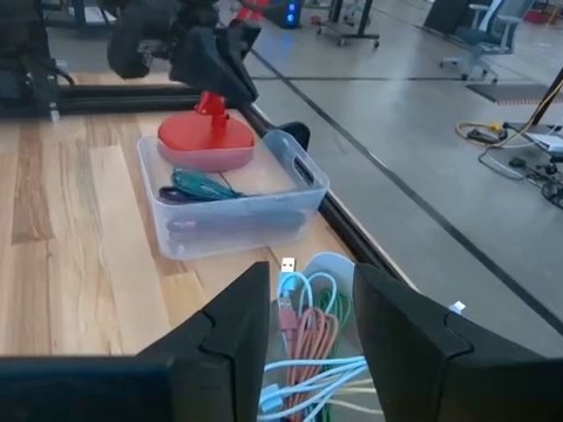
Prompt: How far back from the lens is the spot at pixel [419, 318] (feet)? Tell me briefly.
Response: Estimated at 0.2ft.

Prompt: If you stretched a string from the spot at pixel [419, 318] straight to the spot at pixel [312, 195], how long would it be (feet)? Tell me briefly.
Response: Close to 1.1ft.

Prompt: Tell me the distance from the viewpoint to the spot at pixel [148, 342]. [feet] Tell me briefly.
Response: Maybe 1.1ft.

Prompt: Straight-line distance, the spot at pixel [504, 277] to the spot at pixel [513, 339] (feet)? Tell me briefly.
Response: About 1.2ft.

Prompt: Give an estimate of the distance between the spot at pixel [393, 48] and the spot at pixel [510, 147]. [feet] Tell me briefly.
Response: Around 8.0ft.

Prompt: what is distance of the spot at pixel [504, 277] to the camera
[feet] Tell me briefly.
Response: Close to 6.0ft.

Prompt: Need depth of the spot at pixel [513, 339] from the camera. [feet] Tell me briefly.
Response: 5.1ft.

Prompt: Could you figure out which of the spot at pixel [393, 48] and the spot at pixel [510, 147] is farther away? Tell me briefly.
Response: The spot at pixel [393, 48] is the farther one.

